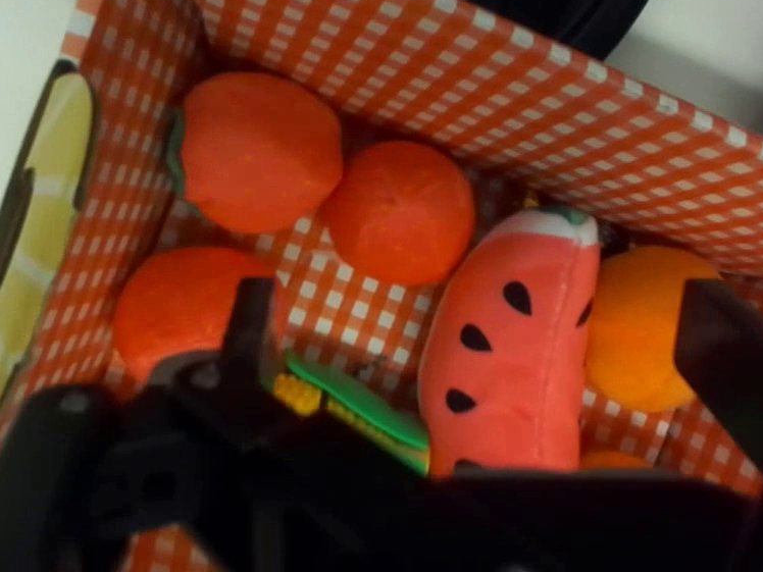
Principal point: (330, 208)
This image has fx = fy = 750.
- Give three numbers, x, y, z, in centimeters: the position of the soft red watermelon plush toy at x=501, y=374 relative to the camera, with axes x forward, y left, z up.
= (23.8, -5.5, -5.3)
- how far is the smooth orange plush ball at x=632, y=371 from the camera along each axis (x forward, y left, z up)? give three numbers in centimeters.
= (25.4, -10.3, -5.5)
